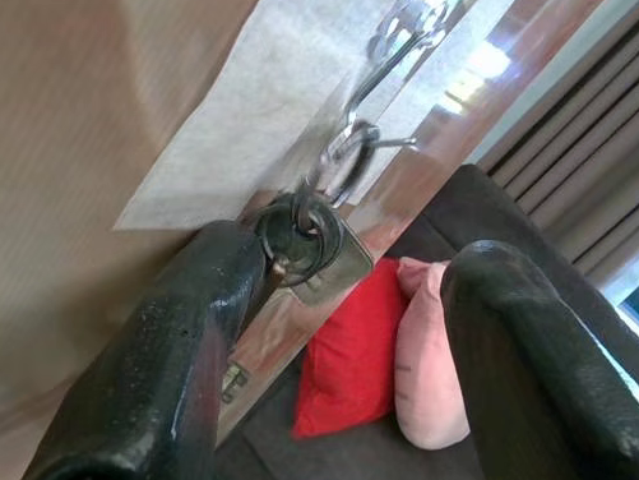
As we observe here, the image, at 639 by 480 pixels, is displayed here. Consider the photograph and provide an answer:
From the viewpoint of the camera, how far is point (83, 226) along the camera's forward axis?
72mm

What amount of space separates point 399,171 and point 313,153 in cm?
6.8

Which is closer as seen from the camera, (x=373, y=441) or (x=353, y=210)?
(x=353, y=210)

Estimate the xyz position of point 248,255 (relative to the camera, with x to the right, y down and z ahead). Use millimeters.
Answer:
(-14, 3, 98)

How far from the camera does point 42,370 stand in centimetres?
9.1

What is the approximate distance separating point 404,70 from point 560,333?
0.237 feet

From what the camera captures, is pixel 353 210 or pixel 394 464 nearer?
pixel 353 210

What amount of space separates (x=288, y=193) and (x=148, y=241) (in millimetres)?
39

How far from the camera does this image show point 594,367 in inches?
2.46

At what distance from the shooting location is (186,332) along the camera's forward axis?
72 millimetres

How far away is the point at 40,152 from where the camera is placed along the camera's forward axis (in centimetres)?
6.0

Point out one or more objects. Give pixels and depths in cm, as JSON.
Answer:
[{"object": "small metal hook", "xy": [402, 37], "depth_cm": 10.3}]

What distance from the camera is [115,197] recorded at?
73 mm

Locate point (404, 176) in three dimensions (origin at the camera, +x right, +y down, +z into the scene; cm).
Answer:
(3.0, -2.2, 18.4)

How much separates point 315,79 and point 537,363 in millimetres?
56

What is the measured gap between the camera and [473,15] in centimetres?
12.9

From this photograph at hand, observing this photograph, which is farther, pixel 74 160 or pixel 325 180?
pixel 325 180

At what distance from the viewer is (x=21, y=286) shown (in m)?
0.071
